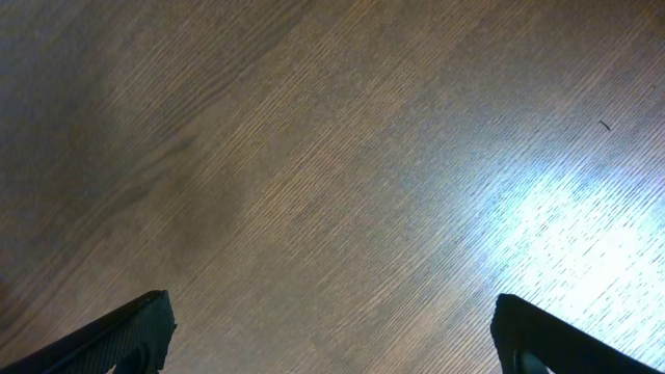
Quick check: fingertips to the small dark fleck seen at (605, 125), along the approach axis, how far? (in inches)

7

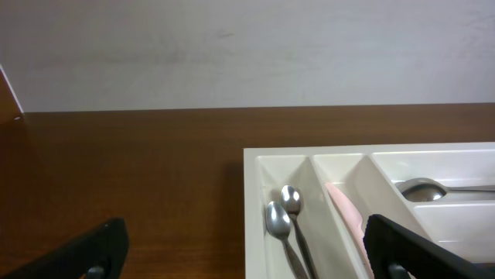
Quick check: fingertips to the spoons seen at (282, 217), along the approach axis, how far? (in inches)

6

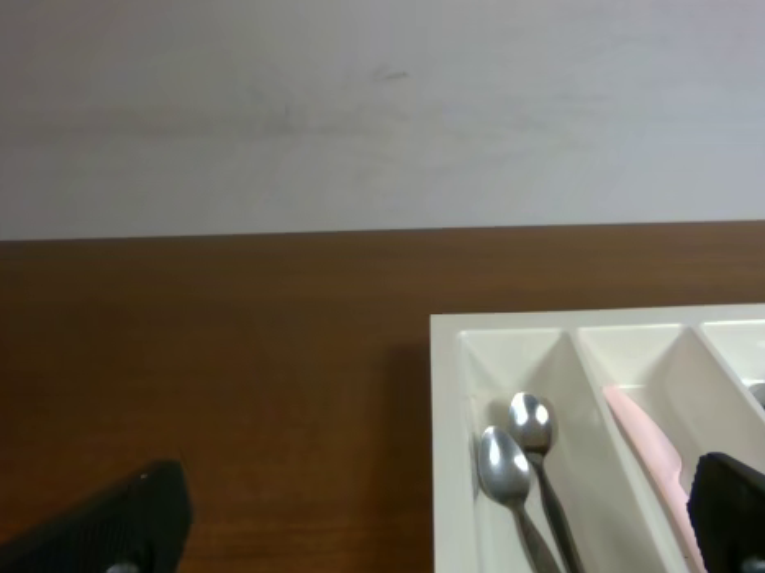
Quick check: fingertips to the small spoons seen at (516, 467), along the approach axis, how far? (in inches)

6

